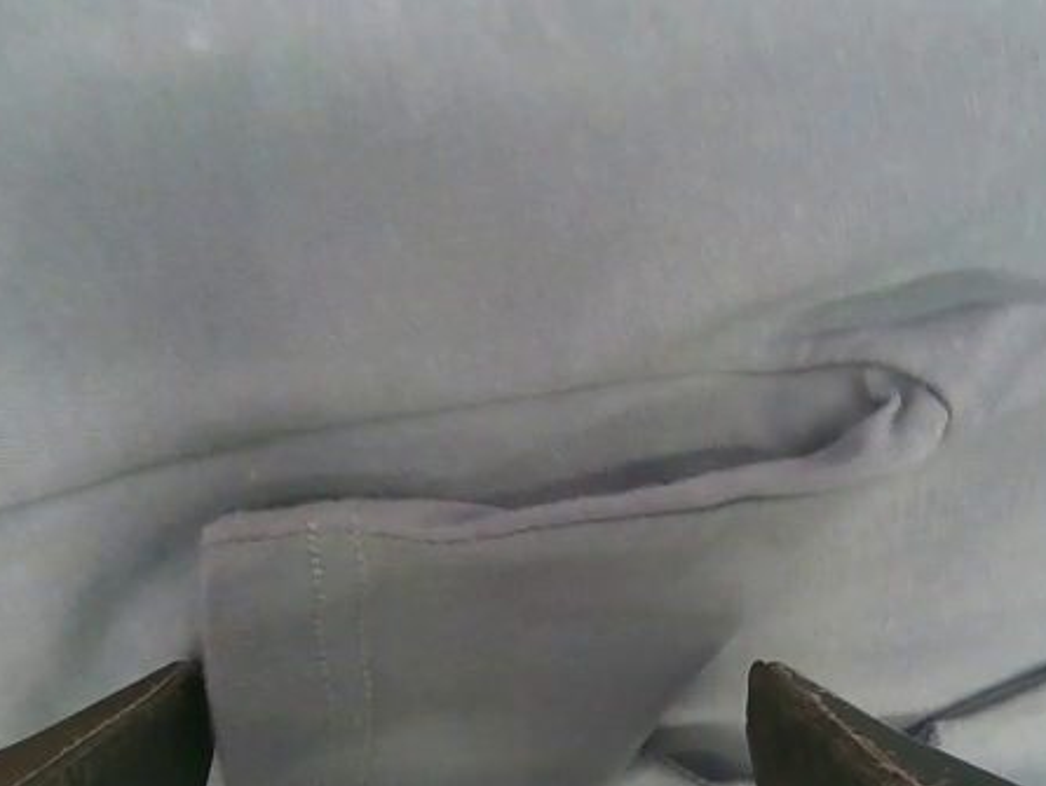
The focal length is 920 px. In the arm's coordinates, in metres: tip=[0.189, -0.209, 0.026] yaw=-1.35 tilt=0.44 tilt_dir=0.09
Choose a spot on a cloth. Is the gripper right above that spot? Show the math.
Cloth: pixel (599, 334)
Where the gripper would land: (477, 657)
Error right in the image ≈ 0.020 m
Error up in the image ≈ 0.053 m
Image right, in the arm's axes = (cos(yaw), sin(yaw)) = (cos(-1.35), sin(-1.35)) = (0.219, -0.976)
Image up, in the arm's axes = (-sin(yaw), cos(yaw)) = (0.976, 0.219)
Move = error right * image right + error up * image up = 0.020 * (0.219, -0.976) + 0.053 * (0.976, 0.219) = (0.056, -0.008) m
Target = tip + move = (0.189, -0.209) + (0.056, -0.008) = (0.245, -0.217) m
Length of the move = sqrt(0.056^2 + (-0.008)^2) = 0.057 m
Lined up (within 0.02 m)? 0.057 >= 0.02, so no
